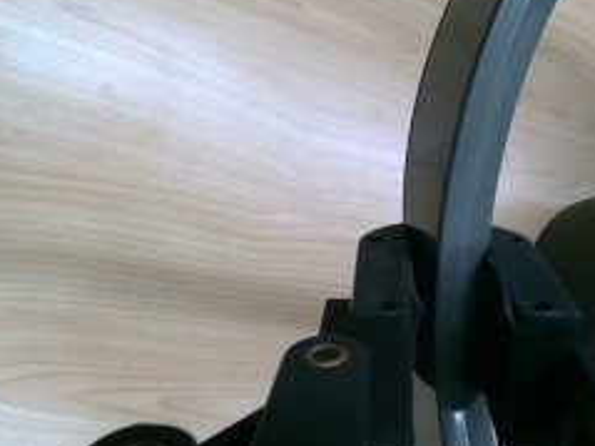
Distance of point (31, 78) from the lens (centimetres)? approx. 34.3cm
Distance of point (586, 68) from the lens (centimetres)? approx. 49.1cm
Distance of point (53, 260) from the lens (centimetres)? approx. 33.4cm
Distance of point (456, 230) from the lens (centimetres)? approx. 8.6cm
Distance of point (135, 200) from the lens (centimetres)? approx. 35.1cm
